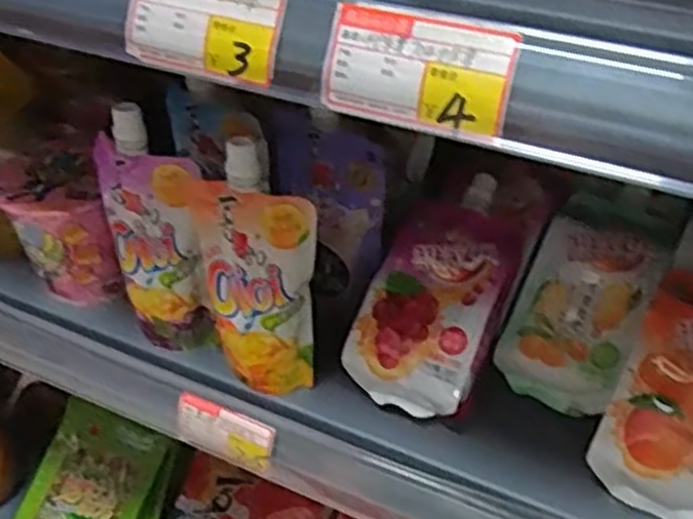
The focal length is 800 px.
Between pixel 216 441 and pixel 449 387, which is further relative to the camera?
pixel 216 441

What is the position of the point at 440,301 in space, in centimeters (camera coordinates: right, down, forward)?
(5.9, 2.6, 49.5)

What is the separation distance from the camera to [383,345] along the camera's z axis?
49.8 centimetres

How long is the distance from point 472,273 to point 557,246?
6.3 cm

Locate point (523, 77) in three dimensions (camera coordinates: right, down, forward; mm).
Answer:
(62, -64, 277)

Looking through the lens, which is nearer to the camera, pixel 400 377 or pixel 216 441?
pixel 400 377

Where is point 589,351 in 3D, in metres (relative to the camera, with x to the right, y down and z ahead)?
(0.151, 0.057, 0.486)

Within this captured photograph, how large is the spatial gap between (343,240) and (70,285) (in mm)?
209

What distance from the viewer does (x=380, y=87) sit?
0.971ft

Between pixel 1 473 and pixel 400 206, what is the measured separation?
24.29 inches

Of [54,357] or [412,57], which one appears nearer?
[412,57]

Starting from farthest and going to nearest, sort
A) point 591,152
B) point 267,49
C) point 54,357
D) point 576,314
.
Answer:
point 54,357, point 576,314, point 267,49, point 591,152

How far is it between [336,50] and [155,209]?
0.233 m

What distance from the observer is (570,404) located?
49.5 centimetres

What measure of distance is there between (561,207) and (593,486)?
7.25 inches

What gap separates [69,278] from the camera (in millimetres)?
583

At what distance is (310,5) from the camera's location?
1.008ft

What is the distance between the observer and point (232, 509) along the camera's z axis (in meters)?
0.815

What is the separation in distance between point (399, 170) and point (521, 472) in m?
0.213

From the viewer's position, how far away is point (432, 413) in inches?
19.41

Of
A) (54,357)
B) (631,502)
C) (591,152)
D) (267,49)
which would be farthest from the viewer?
(54,357)

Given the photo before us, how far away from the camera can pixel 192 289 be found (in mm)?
525

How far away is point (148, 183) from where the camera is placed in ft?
1.617
